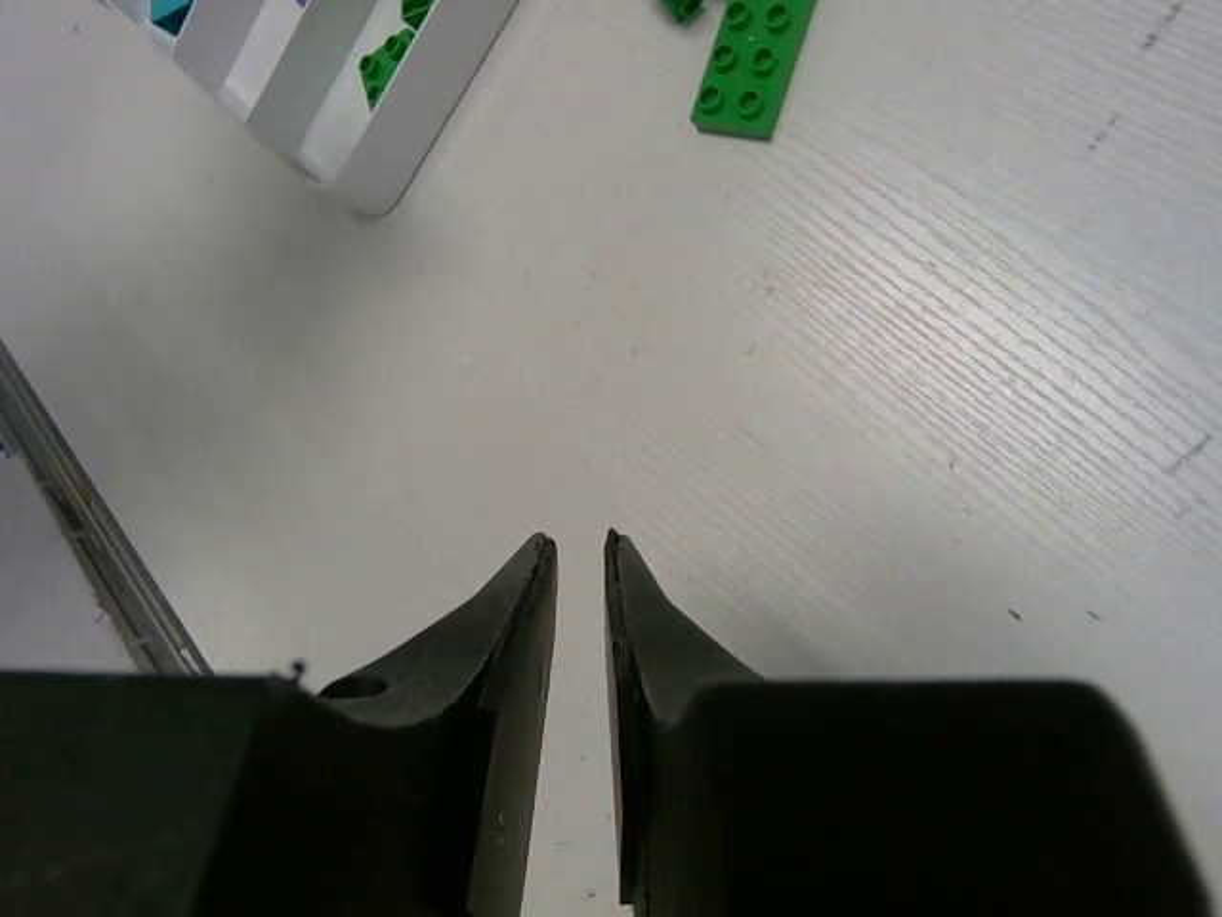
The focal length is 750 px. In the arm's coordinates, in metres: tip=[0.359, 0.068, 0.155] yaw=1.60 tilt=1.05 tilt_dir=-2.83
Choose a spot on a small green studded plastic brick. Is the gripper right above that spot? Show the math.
Small green studded plastic brick: pixel (760, 33)
Where the gripper would land: (760, 548)
Gap right in the picture ≈ 0.007 m
Gap up in the picture ≈ 0.191 m
Picture right, in the arm's axes = (cos(yaw), sin(yaw)) = (cos(1.60), sin(1.60)) = (-0.029, 1.000)
Picture up, in the arm's axes = (-sin(yaw), cos(yaw)) = (-1.000, -0.029)
Move = gap right × picture right + gap up × picture up = 0.007 × (-0.029, 1.000) + 0.191 × (-1.000, -0.029) = (-0.191, 0.001) m
Goal = tip + move = (0.359, 0.068) + (-0.191, 0.001) = (0.168, 0.069) m
Length of the move = √((-0.191)² + 0.001²) = 0.191 m
Lined up (within 0.02 m)? 0.191 ≥ 0.02, so no
